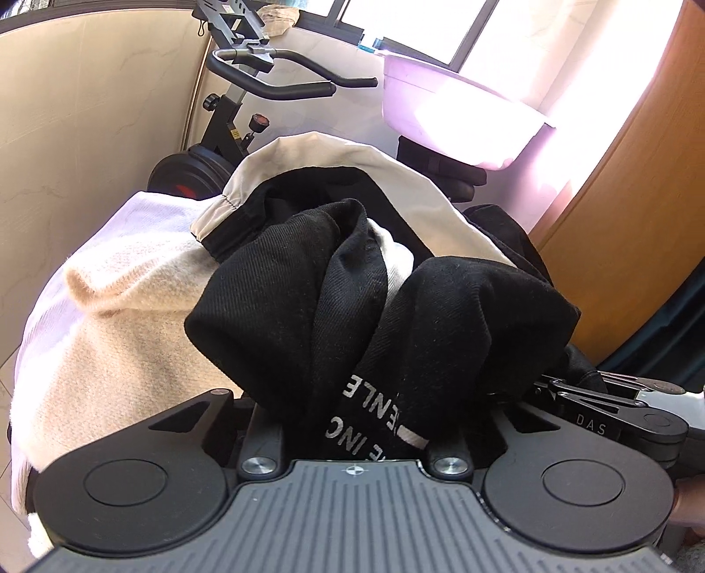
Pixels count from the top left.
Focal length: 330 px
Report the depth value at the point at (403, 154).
702 mm.
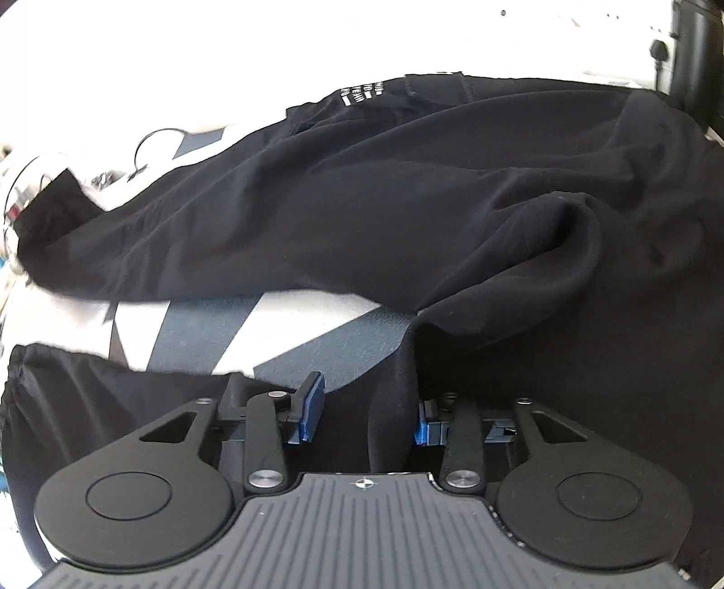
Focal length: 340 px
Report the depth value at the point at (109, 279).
284 mm.
